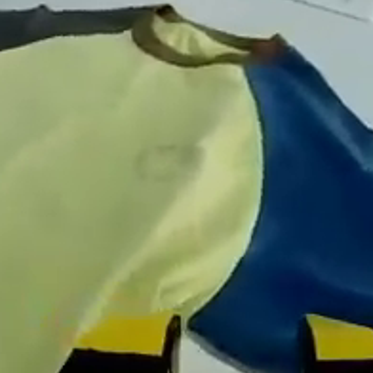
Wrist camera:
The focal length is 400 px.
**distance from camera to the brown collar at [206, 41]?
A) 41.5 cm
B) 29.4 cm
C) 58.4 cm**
B

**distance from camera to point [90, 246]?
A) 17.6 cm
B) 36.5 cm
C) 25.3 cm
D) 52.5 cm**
A

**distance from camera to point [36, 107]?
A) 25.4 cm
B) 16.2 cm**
A

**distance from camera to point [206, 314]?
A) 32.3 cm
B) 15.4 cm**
B

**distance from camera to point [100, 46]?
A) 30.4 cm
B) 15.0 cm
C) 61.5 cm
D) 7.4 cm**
A

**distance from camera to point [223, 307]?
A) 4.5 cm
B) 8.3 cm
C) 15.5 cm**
C

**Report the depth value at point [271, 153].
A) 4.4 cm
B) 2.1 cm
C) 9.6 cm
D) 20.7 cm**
D

